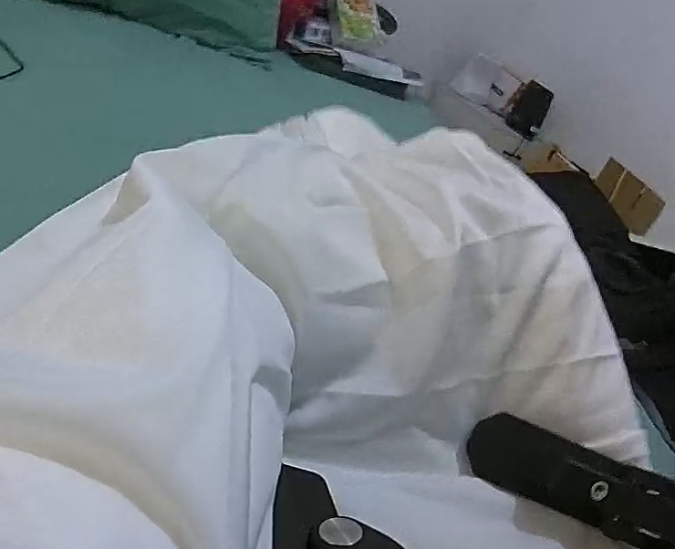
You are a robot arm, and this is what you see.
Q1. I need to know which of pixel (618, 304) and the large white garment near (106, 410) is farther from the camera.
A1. That's pixel (618, 304).

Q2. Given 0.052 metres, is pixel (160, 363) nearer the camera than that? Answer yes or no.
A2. no

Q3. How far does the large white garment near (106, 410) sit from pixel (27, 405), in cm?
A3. About 1.0 centimetres.

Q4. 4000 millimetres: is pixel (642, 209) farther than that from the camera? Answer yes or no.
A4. no

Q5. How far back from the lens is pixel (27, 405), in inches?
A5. 2.3 inches or so.

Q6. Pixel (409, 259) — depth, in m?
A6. Depth: 0.128 metres.

